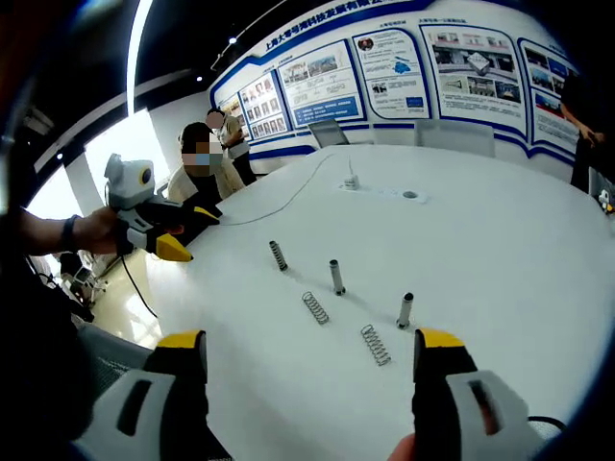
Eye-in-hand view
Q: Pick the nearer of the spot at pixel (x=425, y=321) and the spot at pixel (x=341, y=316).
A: The spot at pixel (x=425, y=321) is closer to the camera.
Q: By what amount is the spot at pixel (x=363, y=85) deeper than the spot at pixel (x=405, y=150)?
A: My estimate is 0.887 metres.
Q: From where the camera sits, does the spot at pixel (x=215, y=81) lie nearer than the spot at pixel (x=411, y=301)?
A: no
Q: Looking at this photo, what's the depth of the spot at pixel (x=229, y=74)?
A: Depth: 2.709 metres.
